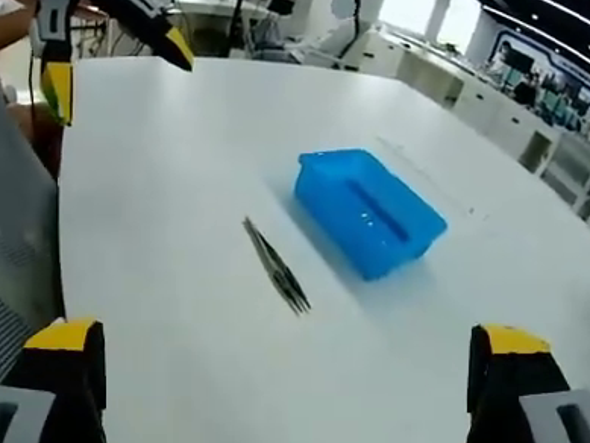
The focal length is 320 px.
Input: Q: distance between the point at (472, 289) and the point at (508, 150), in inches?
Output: approximately 96.1 inches
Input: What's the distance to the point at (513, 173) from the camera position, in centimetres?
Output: approximately 77.7 centimetres
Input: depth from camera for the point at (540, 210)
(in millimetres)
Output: approximately 645 millimetres
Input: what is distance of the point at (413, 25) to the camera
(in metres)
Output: approximately 4.618 metres
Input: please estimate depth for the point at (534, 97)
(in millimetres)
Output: approximately 3419 millimetres
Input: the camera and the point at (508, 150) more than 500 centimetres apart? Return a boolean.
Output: false
